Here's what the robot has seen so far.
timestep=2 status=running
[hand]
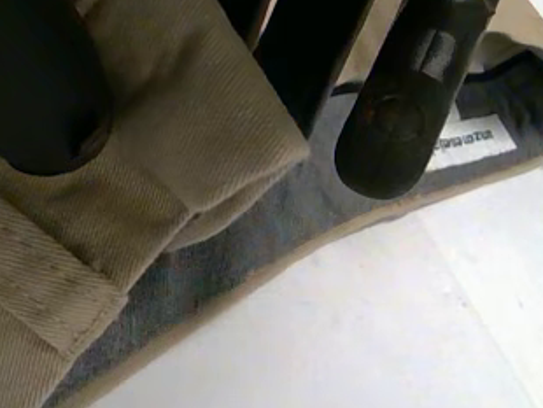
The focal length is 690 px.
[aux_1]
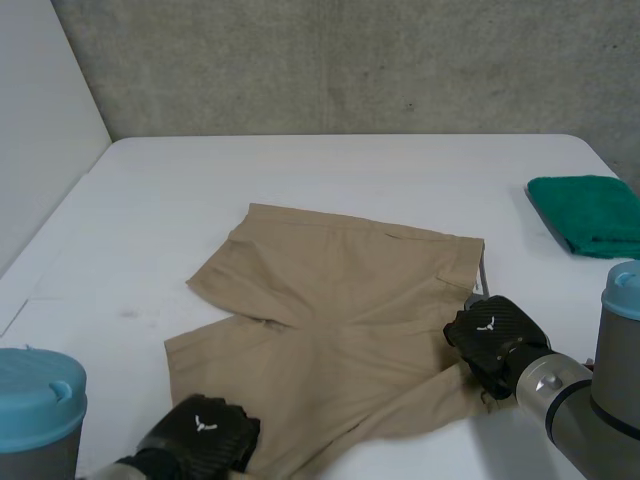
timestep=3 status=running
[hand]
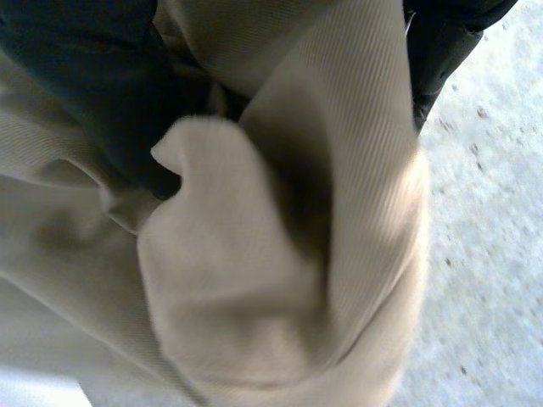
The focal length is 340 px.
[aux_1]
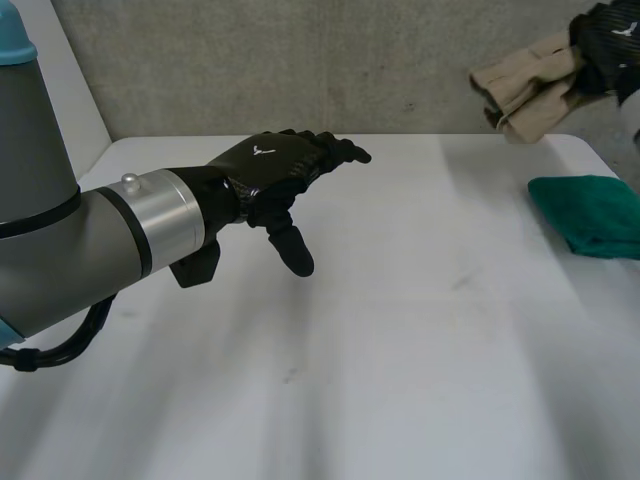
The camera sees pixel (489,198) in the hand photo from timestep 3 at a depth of 44.5 cm.
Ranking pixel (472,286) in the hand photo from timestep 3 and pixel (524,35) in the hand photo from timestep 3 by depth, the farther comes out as pixel (524,35) in the hand photo from timestep 3.
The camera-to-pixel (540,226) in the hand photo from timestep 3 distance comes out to 43.5 cm.
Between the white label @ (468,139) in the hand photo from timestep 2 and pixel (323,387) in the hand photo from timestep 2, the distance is 13.9 cm.
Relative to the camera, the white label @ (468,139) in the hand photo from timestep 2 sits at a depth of 28.4 cm.
